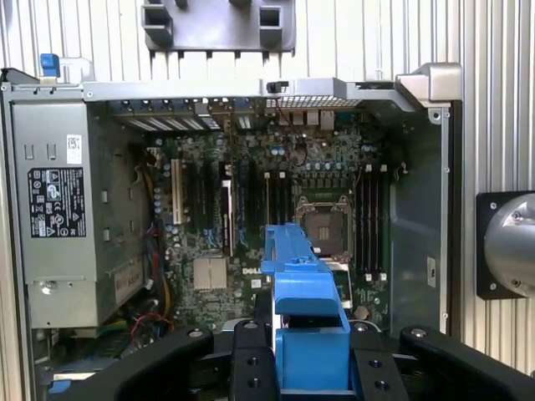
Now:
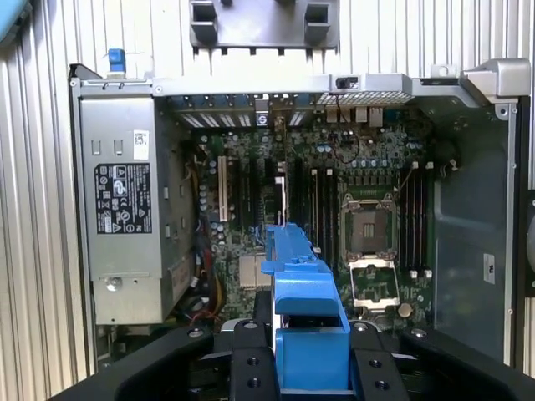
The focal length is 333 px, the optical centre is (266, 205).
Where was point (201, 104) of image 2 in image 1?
[139, 109]
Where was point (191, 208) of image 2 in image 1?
[145, 211]
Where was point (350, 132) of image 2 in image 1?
[304, 135]
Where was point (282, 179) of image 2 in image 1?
[228, 182]
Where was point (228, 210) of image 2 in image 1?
[183, 212]
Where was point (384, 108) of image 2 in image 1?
[336, 111]
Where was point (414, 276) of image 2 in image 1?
[368, 280]
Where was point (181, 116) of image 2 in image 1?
[125, 120]
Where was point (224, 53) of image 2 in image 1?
[181, 56]
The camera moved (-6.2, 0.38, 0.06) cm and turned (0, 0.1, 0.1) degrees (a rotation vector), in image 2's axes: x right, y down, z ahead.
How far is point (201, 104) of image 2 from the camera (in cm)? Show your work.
Match in image 1: (139, 109)
Lens distortion: small
Corrected for the turn = (139, 109) rotated by (0, -0.1, -0.1) degrees = (138, 109)
Shift in x = 138 − 201 = -63 px
Pixels from centre = 138 − 266 = -128 px
Depth = (focal length × move right − pixels from centre × move ahead) ÷ shift = (333 × (-6.2) − (-128) × 0.06) ÷ (-63) = (-2064.6 − (-7.68)) ÷ (-63) = -2056.92 ÷ (-63) = 32.6 cm
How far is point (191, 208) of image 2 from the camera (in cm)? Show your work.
Match in image 1: (145, 211)
Lens distortion: small
Corrected for the turn = (145, 211) rotated by (0, -0.1, -0.1) degrees = (144, 211)
Shift in x = 144 − 191 = -47 px
Pixels from centre = 144 − 266 = -122 px
Depth = (focal length × move right − pixels from centre × move ahead) ÷ shift = (333 × (-6.2) − (-122) × 0.06) ÷ (-47) = (-2064.6 − (-7.32)) ÷ (-47) = -2057.28 ÷ (-47) = 43.8 cm
